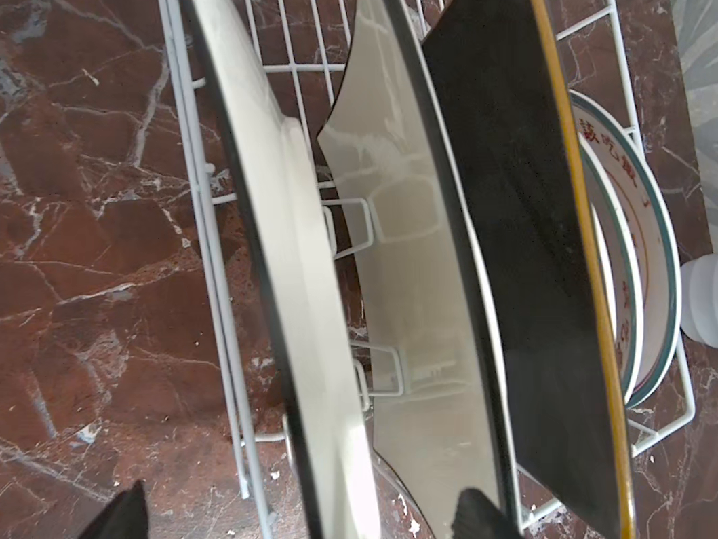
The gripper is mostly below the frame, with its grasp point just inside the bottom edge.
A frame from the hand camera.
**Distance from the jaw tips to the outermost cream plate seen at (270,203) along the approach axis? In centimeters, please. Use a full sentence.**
The approach depth from the fingertips to the outermost cream plate seen at (270,203) is about 2.5 cm.

